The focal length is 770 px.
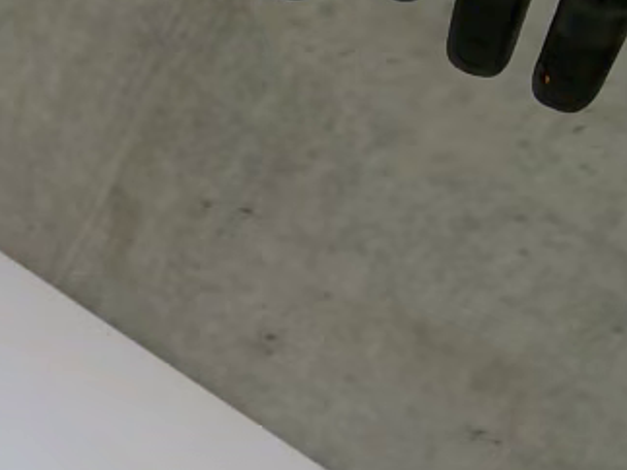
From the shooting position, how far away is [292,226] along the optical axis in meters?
0.69

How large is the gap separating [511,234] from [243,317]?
24.8 cm

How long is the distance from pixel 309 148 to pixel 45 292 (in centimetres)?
28.4

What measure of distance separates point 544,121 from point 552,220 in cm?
8.1

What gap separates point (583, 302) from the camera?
64.7 centimetres

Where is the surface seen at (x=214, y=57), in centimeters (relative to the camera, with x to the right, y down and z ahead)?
(-8.9, -15.9, 68.6)

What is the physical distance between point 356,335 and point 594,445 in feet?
0.72

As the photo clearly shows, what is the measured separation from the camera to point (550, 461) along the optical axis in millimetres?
667

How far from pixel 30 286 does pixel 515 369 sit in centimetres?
44.4

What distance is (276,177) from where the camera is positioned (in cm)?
68.7

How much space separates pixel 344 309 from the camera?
0.69m

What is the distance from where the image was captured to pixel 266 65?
0.68 meters

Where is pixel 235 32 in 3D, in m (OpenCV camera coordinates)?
(-0.069, -0.179, 0.680)

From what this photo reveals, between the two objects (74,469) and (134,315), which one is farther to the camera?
(134,315)

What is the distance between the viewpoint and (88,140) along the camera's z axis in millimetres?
718

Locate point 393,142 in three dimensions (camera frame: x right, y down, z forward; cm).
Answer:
(6.7, -7.8, 66.4)

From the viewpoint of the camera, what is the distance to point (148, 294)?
0.72 metres

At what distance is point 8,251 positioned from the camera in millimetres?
745

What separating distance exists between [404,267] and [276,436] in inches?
7.84
